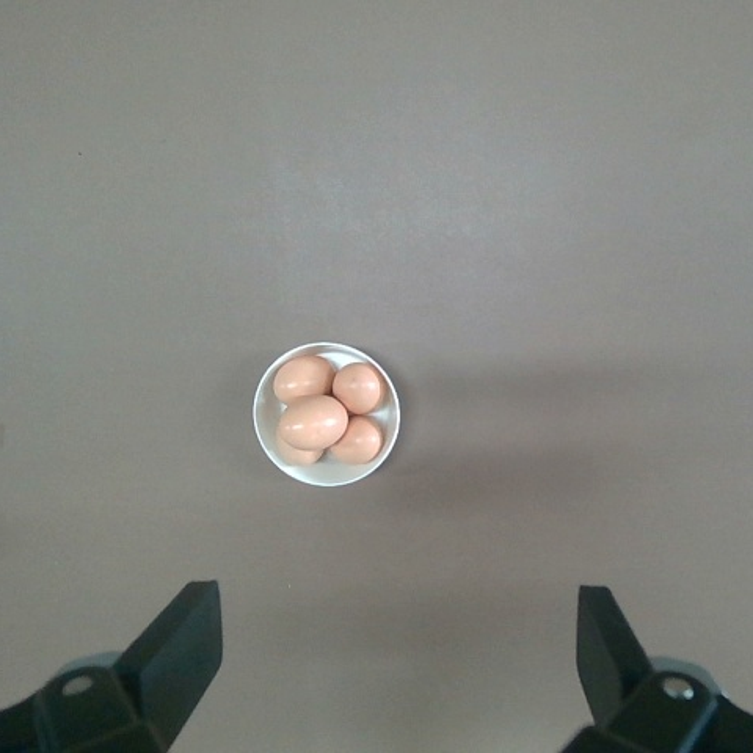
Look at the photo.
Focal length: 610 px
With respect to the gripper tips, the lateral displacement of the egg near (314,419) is 8.8cm left.
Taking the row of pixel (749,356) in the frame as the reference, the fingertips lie below it.
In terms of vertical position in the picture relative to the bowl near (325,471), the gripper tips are further down.
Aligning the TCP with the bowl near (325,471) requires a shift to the left.
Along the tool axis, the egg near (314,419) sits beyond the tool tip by 30.8cm.
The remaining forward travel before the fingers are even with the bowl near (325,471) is 34.0cm.
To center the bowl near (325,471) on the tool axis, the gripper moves 8.7cm left and 5.7cm down.
